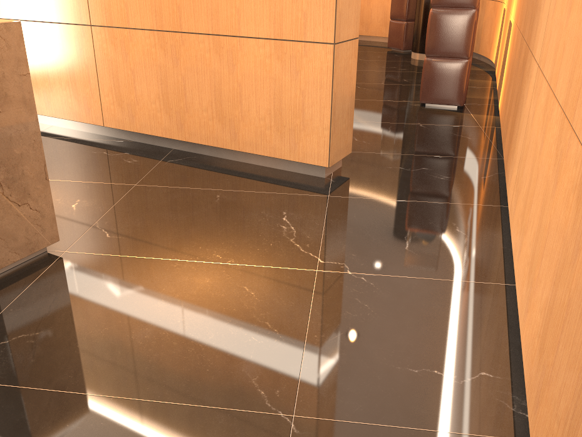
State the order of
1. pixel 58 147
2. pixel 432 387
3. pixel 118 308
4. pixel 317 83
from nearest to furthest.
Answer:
1. pixel 432 387
2. pixel 118 308
3. pixel 317 83
4. pixel 58 147

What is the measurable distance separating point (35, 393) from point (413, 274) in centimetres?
175

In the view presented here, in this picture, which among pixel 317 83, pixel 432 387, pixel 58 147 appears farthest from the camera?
pixel 58 147

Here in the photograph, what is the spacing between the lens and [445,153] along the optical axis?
15.0ft

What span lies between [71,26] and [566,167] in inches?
163

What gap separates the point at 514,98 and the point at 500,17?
4.81 m

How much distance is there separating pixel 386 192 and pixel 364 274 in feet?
3.78

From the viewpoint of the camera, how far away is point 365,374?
2072mm

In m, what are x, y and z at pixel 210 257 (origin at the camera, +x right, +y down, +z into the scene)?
(-0.42, 0.21, 2.88)

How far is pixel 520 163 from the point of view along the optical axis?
297 centimetres

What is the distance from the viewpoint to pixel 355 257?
2911 mm

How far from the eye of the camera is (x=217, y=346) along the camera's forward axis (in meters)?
2.21

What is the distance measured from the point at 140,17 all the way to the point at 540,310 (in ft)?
11.7

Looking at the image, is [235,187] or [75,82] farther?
[75,82]

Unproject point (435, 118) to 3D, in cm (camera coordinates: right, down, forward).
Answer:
(145, -100, 561)

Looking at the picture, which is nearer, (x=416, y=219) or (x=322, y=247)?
(x=322, y=247)

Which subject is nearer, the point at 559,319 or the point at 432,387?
the point at 559,319

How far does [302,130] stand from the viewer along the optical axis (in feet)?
12.7

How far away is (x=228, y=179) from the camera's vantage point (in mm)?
3955

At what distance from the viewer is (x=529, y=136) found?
109 inches

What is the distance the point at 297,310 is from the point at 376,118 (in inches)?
139

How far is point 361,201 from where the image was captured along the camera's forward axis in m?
3.61

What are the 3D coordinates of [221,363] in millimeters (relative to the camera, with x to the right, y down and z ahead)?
(-266, 555, 2113)
